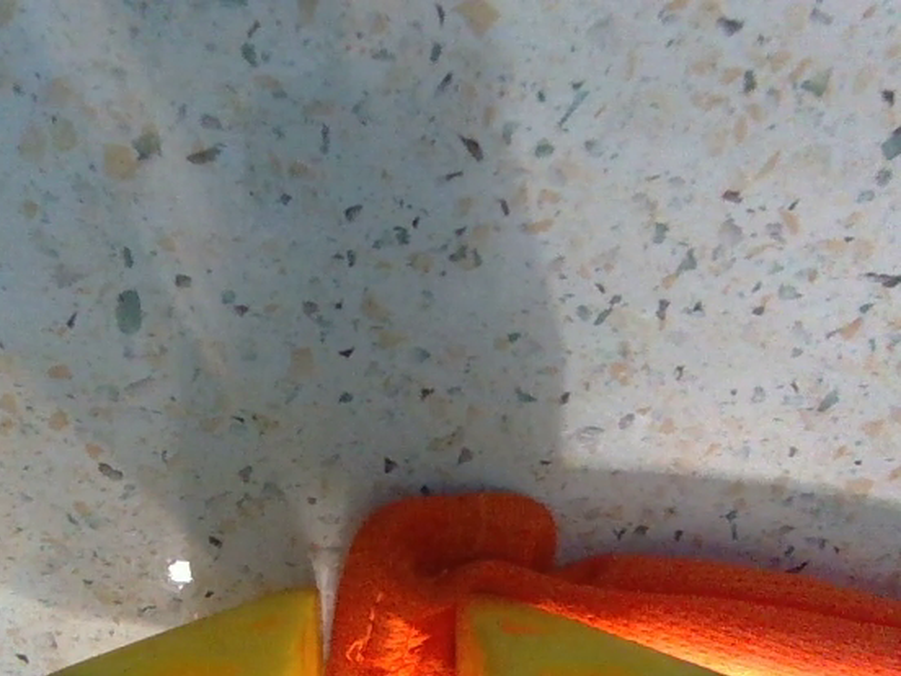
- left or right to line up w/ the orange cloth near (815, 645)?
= right
